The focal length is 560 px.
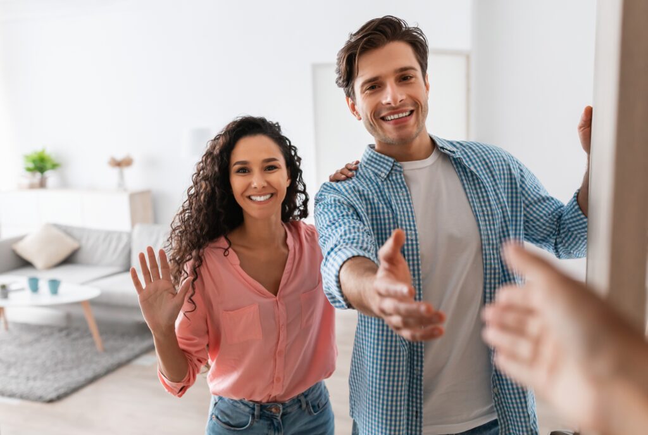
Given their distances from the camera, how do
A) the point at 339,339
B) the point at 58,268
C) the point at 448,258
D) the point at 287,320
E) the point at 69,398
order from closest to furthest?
the point at 448,258 → the point at 287,320 → the point at 69,398 → the point at 339,339 → the point at 58,268

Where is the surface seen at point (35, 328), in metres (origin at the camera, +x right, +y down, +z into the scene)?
(-2.02, 0.77, 3.91)

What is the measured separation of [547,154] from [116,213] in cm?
392

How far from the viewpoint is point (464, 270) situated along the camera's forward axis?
104cm

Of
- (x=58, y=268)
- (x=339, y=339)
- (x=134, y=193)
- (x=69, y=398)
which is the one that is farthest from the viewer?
(x=134, y=193)

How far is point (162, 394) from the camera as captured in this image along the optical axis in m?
2.96

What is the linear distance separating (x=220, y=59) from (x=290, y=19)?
0.79m

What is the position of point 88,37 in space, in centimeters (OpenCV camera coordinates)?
(-244, -186, 579)

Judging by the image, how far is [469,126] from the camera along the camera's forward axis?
433 centimetres

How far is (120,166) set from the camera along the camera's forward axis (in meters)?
5.55

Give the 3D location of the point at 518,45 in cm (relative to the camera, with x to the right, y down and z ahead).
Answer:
(129, -114, 371)

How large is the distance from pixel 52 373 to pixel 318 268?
2.46 meters

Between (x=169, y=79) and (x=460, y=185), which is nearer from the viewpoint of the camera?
(x=460, y=185)

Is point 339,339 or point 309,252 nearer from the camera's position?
point 309,252

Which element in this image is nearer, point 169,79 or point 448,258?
point 448,258

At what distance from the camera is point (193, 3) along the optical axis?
5.22 meters

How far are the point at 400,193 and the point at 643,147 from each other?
1.98 feet

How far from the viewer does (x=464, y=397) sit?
1051 mm

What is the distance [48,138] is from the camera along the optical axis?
241 inches

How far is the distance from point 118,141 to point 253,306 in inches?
198

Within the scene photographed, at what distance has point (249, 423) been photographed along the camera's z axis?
126 cm

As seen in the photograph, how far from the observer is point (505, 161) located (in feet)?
3.61

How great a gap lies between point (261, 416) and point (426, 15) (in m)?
3.75
